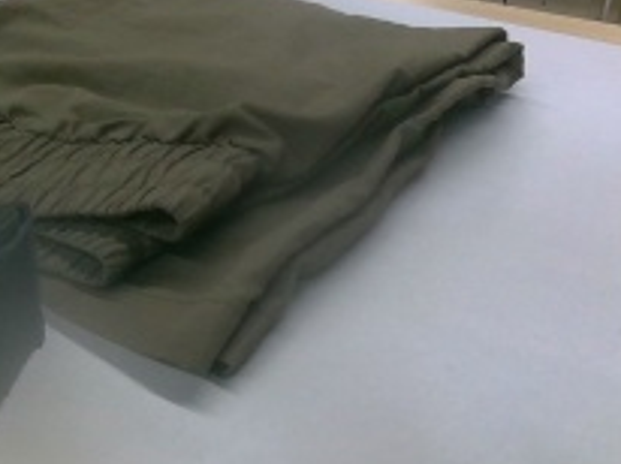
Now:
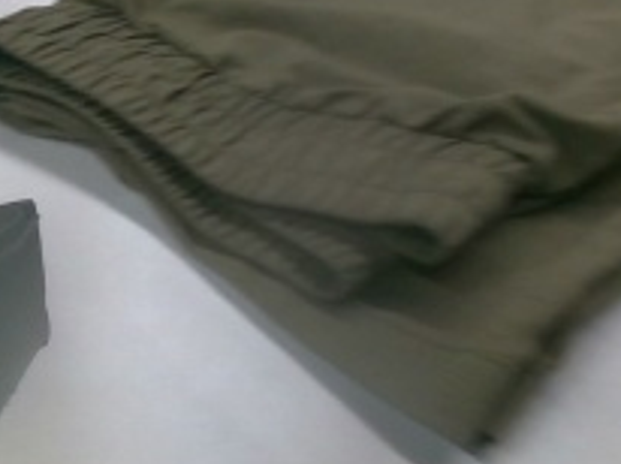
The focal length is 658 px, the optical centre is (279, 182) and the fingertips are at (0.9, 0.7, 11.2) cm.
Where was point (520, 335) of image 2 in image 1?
[244, 282]
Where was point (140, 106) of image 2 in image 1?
out of view
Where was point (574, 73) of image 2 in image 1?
[320, 90]
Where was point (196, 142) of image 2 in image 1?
out of view
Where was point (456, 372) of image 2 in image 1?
[194, 317]
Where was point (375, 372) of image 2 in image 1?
[135, 334]
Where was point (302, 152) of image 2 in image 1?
[78, 172]
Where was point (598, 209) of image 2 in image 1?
[327, 186]
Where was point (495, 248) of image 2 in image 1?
[241, 227]
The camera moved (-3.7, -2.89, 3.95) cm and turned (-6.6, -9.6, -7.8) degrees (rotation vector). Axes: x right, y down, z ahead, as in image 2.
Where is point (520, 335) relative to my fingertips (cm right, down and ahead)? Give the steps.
Same point in image 1: (244, 282)
Lens distortion: small
With the camera's turn undone = (244, 282) rotated by (6.6, 9.6, 7.8) degrees = (346, 208)
Parallax in x = 346 - 520 = -174 px
Pixels from centre = 346 - 279 = 67 px
Depth = (focal length * move right - pixels from centre * move ahead) / parallax = (658 * (-3.7) - 67 * 3.95) / (-174) = (-2434.6 - 264.65) / (-174) = -2699.25 / (-174) = 15.5 cm
Right of the camera = (x - centre x) * depth / focal length = (520 - 279) * 15.5 / 658 = 5.7 cm
Down from the camera = (y - centre y) * depth / focal length = (335 - 182) * 15.5 / 658 = 3.6 cm
From the fingertips = (right, down, depth) - fingertips = (5.7, 3.6, 15.5) - (0.9, 0.7, 11.2) = (4.8, 2.9, 4.3) cm
Between the fingers? no
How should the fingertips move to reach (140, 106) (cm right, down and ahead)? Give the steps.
Same point in image 1: out of view, so can't triangulate
Depth ~ 21.1 cm
Right of the camera = (x - centre x) * depth / focal length = (140 - 279) * 21.1 / 658 = -4.5 cm
Down from the camera = (y - centre y) * depth / focal length = (106 - 182) * 21.1 / 658 = -2.4 cm
From the fingertips = (right, down, depth) - fingertips = (-4.5, -2.4, 21.1) - (0.9, 0.7, 11.2) = (-5.4, -3.1, 9.9) cm
Between the fingers? no
